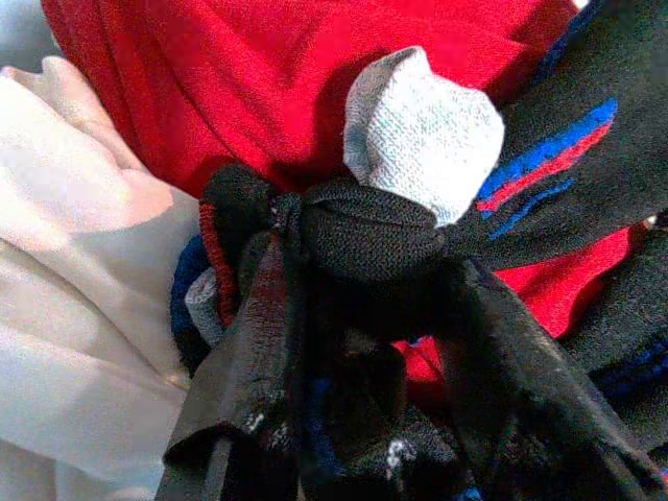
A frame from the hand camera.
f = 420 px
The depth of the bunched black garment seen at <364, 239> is 3 inches.
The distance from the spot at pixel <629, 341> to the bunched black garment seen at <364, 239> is 3 inches.
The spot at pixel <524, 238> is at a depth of 4 inches.
